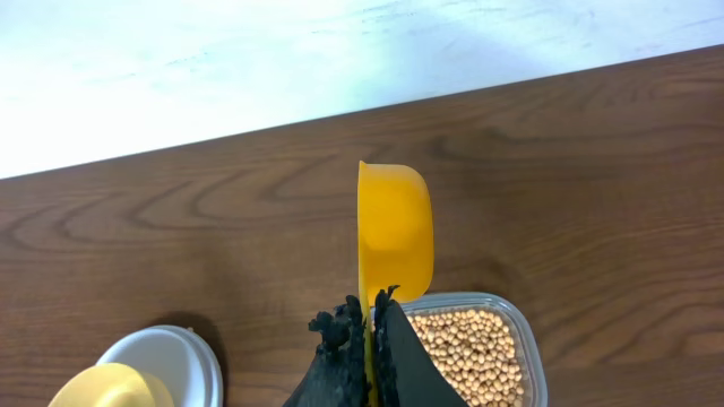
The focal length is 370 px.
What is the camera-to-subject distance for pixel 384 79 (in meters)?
0.474

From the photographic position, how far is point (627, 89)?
484mm

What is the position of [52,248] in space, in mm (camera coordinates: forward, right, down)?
(502, -422, 64)

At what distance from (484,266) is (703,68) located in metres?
0.409

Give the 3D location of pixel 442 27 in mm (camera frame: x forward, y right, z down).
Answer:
(411, 95, -196)

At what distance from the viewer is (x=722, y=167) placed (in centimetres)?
42.4

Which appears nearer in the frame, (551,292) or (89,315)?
(551,292)

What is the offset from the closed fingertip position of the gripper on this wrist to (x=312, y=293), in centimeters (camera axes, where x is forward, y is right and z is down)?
(32.9, -5.2, 7.1)

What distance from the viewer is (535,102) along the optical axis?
494mm

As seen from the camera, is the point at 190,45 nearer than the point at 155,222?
Yes

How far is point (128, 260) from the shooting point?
0.475m

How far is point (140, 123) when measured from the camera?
49.2cm

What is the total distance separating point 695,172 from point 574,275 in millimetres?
200

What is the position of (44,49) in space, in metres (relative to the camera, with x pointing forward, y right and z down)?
(0.377, -0.325, -0.158)

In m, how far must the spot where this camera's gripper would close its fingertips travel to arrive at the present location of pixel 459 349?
0.274

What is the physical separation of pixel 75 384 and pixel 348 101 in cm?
42.9

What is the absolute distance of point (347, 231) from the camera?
1.475 ft

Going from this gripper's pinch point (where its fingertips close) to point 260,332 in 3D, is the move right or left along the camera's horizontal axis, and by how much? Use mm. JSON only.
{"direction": "left", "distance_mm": 110}

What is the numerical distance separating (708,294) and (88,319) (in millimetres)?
696

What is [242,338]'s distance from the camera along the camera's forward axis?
1.355 ft

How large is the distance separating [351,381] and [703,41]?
0.670 m

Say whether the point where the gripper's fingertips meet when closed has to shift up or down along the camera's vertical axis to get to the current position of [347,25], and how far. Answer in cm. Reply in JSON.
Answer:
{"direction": "up", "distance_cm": 22.5}

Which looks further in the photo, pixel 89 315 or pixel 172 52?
pixel 89 315

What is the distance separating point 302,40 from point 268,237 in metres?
0.236

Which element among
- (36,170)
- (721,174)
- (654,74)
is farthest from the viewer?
(36,170)

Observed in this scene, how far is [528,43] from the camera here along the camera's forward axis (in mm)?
448

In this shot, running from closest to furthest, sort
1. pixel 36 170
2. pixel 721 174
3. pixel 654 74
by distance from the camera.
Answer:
pixel 721 174, pixel 654 74, pixel 36 170
